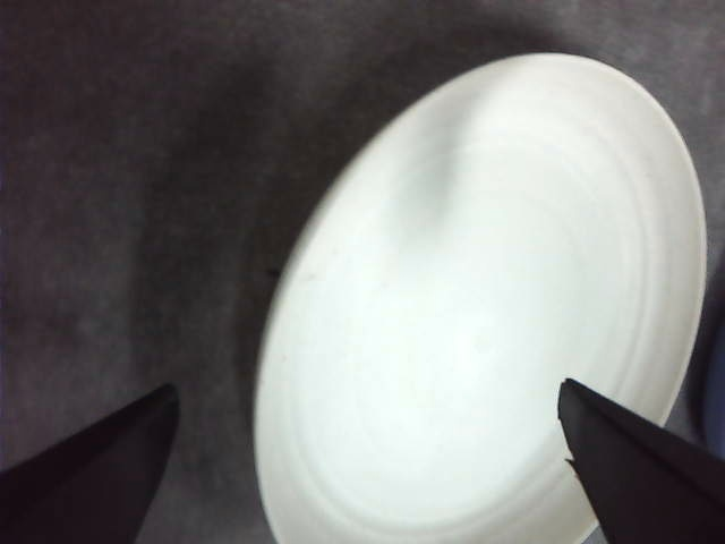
Prompt: How far off is the spot at (479, 299) from the spot at (40, 168)?
(1) 21.8cm
(2) 14.7cm
Response: 2

Prompt: What's the range from the camera to the spot at (628, 469)?
(1) 15.8cm
(2) 9.3cm
Response: 2

Prompt: How far from the camera would you say the spot at (247, 146) is?
(1) 14.4cm
(2) 37.5cm
(3) 23.2cm
Response: 1

Prompt: Work out which of the spot at (205, 204) and the spot at (59, 91) is closer to the camera.
(1) the spot at (59, 91)
(2) the spot at (205, 204)
Response: 1

